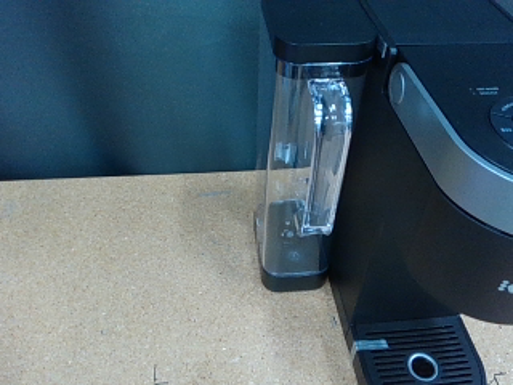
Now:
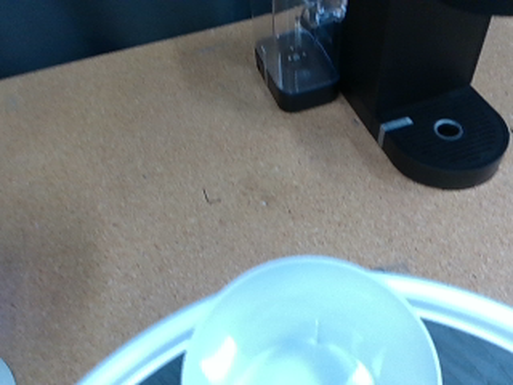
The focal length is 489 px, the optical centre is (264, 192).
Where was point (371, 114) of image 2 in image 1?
[348, 322]
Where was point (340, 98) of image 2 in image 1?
[326, 287]
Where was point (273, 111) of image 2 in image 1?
[254, 284]
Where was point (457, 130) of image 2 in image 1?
[432, 370]
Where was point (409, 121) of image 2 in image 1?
[384, 344]
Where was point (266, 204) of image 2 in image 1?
out of view
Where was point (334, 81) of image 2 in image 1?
[320, 271]
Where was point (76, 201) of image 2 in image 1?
[27, 344]
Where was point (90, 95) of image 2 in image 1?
[84, 220]
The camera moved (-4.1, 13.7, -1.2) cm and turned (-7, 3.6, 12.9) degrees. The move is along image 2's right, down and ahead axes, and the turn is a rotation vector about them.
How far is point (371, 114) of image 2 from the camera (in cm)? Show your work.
Match in image 1: (348, 322)
Lens distortion: small
Without the rotation = (348, 322) rotated by (7, -3.6, -12.9) degrees = (335, 242)
Parallax in y = 242 − 114 = 128 px
Pixels from centre = 242 − 192 = 50 px
Depth = (focal length × move down − pixels from centre × move ahead) / parallax = (489 × 13.7 − 50 × (-1.2)) / 128 = (6699.3 − (-60)) / 128 = 6759.3 / 128 = 52.8 cm
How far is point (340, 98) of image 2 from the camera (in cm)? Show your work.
Match in image 1: (326, 287)
Lens distortion: small
Without the rotation = (326, 287) rotated by (7, -3.6, -12.9) degrees = (307, 214)
Parallax in y = 214 − 98 = 116 px
Pixels from centre = 214 − 192 = 22 px
Depth = (focal length × move down − pixels from centre × move ahead) / parallax = (489 × 13.7 − 22 × (-1.2)) / 116 = (6699.3 − (-26.4)) / 116 = 6725.7 / 116 = 58.0 cm
